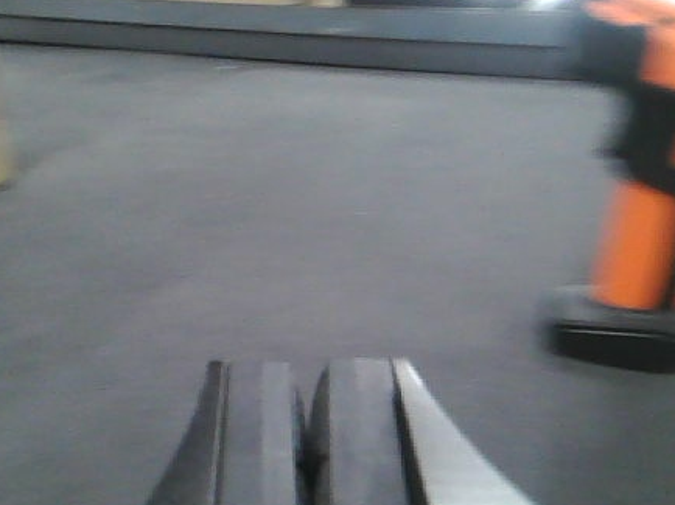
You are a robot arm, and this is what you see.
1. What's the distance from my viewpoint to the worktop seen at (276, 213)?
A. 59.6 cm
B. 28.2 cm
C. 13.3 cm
A
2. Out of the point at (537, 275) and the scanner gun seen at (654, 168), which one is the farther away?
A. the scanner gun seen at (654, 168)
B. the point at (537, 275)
B
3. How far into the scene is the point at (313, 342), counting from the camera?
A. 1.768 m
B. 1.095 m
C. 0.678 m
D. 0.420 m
D
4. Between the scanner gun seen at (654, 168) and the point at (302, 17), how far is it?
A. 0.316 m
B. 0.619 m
B
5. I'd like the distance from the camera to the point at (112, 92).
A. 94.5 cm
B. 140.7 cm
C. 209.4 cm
A
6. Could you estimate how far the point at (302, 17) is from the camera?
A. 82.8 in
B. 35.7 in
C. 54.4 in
B
